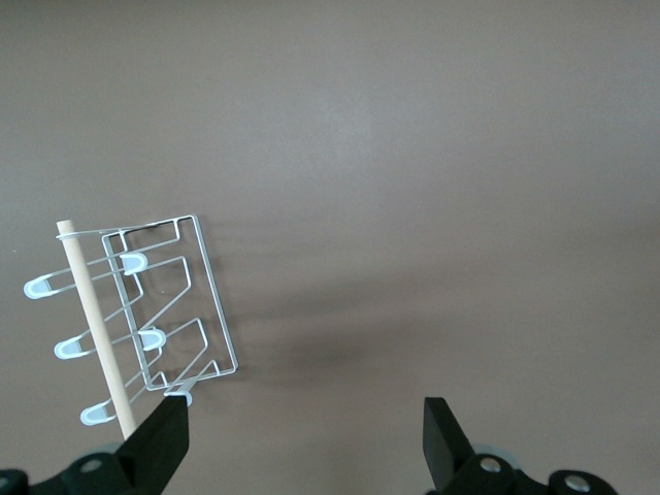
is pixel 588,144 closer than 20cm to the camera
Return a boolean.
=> False
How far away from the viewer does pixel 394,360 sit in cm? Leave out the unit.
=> 55.8
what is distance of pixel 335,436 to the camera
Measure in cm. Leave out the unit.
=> 57.5
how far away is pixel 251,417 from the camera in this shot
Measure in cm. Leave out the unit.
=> 57.4
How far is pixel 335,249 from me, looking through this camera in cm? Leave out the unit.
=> 53.8
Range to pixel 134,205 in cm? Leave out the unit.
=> 53.5
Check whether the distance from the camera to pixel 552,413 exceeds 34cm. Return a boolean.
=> True
